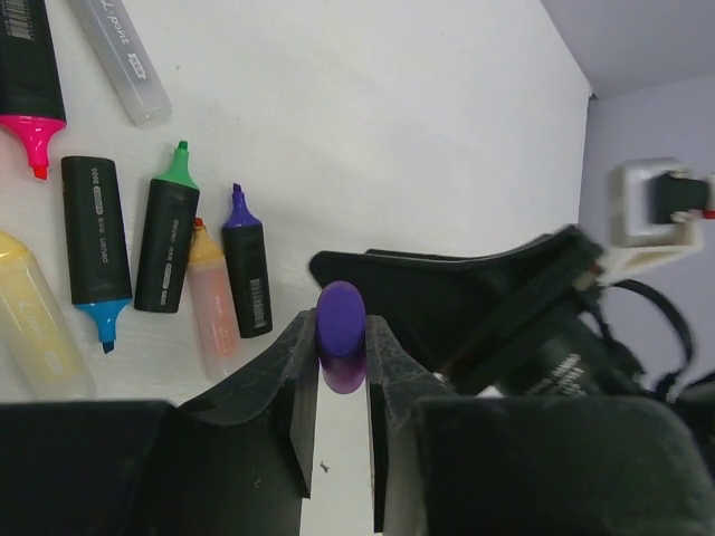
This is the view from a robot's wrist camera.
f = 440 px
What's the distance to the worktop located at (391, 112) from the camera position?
15.6 in

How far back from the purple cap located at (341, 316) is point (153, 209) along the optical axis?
4.4 in

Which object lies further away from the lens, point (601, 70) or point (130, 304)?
point (601, 70)

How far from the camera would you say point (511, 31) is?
22.3 in

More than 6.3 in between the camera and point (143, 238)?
yes

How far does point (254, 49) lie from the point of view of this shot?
11.6 in

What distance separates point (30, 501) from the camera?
1.2 in

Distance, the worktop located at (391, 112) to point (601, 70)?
23.0 in

